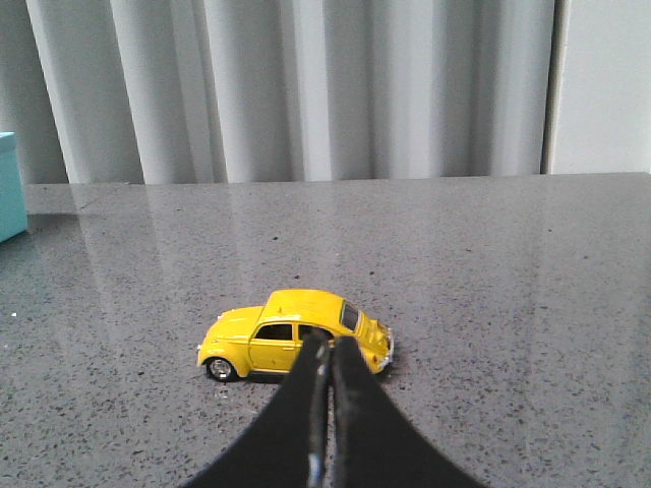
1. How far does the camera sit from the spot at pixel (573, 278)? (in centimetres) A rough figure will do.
Roughly 37 cm.
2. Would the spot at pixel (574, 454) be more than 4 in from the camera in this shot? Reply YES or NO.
YES.
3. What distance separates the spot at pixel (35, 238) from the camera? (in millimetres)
It's 518 mm away.
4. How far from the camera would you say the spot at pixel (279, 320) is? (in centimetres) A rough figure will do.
That's 27 cm.
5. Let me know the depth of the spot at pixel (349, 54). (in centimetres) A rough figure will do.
I'd estimate 62 cm.
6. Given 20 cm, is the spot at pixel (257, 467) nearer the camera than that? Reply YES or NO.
YES.
